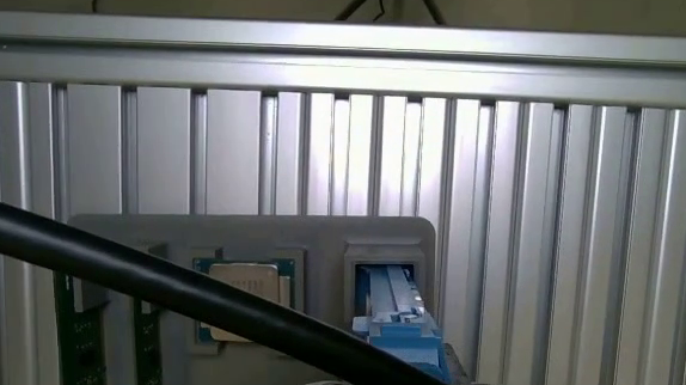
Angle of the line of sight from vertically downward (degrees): 3
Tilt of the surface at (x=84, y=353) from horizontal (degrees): 76
